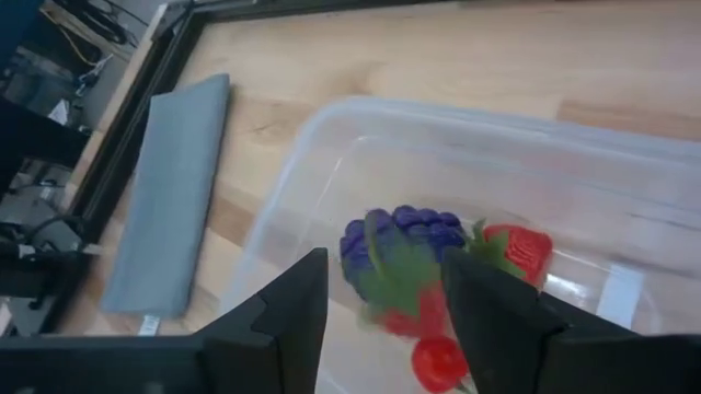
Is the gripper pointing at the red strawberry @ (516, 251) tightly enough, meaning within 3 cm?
No.
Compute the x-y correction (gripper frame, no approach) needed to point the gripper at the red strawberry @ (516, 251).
Right: 6.1 cm, down: 2.1 cm.
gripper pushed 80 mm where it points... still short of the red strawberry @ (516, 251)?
No.
